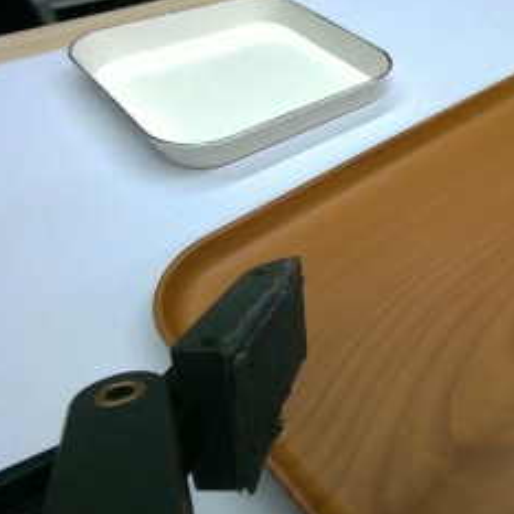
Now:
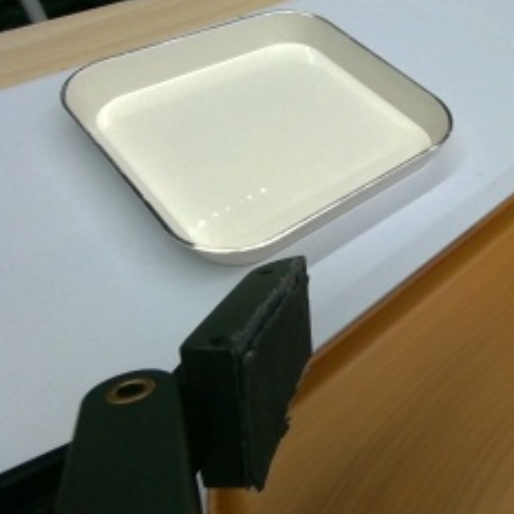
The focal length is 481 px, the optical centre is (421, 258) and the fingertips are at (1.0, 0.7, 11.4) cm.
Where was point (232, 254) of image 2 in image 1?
[194, 148]
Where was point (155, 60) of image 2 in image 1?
[149, 31]
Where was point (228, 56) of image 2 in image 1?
[210, 31]
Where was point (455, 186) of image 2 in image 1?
[396, 117]
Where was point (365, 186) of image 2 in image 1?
[312, 105]
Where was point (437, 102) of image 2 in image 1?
[379, 51]
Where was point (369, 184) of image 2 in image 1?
[316, 104]
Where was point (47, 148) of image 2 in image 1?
[57, 95]
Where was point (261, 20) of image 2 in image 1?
[239, 3]
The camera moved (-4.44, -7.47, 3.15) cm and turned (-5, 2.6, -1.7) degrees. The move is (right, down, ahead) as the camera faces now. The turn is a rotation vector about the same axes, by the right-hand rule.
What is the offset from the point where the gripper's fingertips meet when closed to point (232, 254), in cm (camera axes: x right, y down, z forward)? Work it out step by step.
In image 1: (194, 148)
Lens distortion: small
Corrected for the turn = (194, 148) rotated by (5, -2.6, 1.7) degrees = (165, 92)
Disparity in y = 92 - 254 = -162 px
Pixels from centre = 92 - 258 = -166 px
Depth = (focal length * move down - pixels from centre * move ahead) / disparity = (481 * (-7.47) - (-166) * 3.15) / (-162) = (-3593.07 - (-522.9)) / (-162) = -3070.17 / (-162) = 19.0 cm
Right of the camera = (x - centre x) * depth / focal length = (232 - 421) * 19.0 / 481 = -7.5 cm
Down from the camera = (y - centre y) * depth / focal length = (254 - 258) * 19.0 / 481 = -0.2 cm
Offset = (right, down, depth) - fingertips = (-7.5, -0.2, 19.0) - (1.0, 0.7, 11.4) = (-8.5, -0.9, 7.6) cm
Is that point where the fingertips would close? no
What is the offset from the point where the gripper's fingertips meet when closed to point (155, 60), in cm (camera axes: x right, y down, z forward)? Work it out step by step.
In image 1: (149, 31)
Lens distortion: small
Corrected for the turn = (149, 31) rotated by (5, -2.6, 1.7) degrees = (113, -39)
Disparity in y = -39 - 60 = -99 px
Pixels from centre = -39 - 258 = -297 px
Depth = (focal length * move down - pixels from centre * move ahead) / disparity = (481 * (-7.47) - (-297) * 3.15) / (-99) = (-3593.07 - (-935.55)) / (-99) = -2657.52 / (-99) = 26.8 cm
Right of the camera ≈ -15.0 cm
Down from the camera ≈ -11.2 cm
Offset = (right, down, depth) - fingertips = (-15.0, -11.2, 26.8) - (1.0, 0.7, 11.4) = (-16.0, -11.9, 15.4) cm
Is that point where the fingertips would close? no
